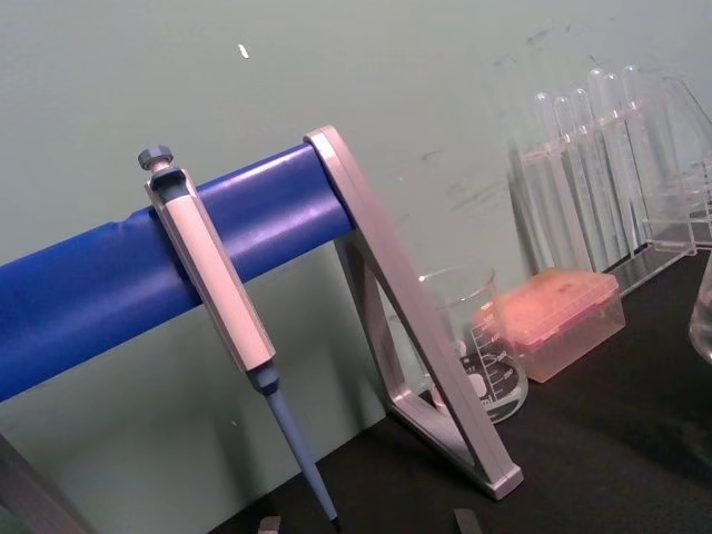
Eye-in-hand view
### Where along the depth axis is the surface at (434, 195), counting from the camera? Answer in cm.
53.9 cm

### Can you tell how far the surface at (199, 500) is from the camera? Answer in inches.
17.9 in

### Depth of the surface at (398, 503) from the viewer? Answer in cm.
39.6 cm

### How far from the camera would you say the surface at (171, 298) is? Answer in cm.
25.9 cm

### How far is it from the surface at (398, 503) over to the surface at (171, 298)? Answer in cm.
28.2 cm

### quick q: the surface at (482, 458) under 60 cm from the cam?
yep

